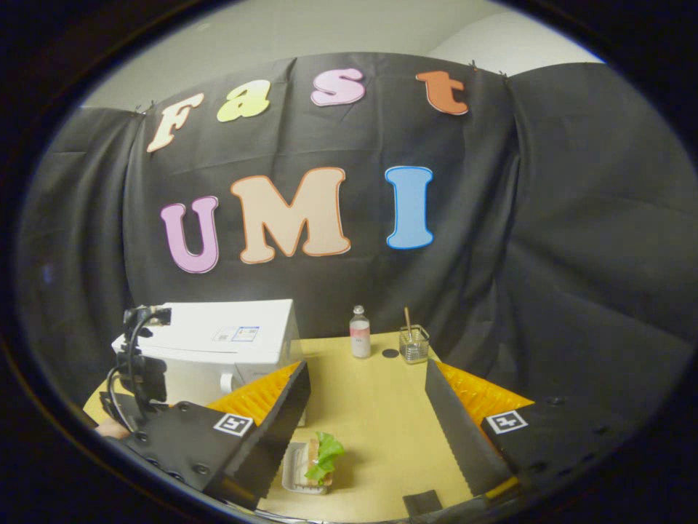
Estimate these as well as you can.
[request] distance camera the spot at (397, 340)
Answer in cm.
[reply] Close to 74.8 centimetres.
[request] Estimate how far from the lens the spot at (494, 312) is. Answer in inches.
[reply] About 30.6 inches from the camera.
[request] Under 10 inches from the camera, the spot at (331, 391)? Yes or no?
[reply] no
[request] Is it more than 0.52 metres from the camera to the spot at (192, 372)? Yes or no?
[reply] no
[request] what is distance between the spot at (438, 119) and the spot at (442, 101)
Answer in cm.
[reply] That's roughly 10.0 centimetres.
